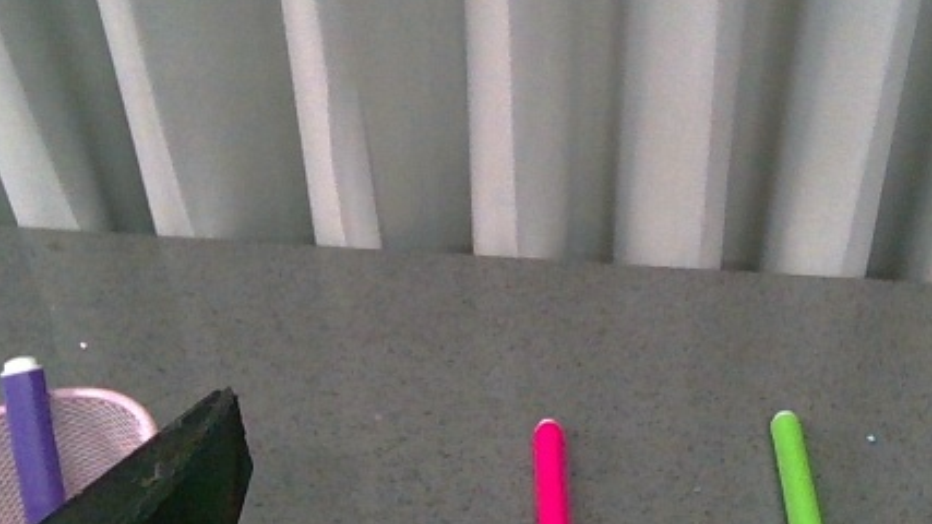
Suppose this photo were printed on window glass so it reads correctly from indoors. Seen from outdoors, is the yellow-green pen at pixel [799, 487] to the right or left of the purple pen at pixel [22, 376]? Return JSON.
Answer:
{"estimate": "left"}
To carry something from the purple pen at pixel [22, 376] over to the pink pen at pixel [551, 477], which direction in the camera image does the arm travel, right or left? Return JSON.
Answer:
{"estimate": "right"}
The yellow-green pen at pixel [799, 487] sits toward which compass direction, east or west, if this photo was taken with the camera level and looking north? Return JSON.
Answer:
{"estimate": "east"}
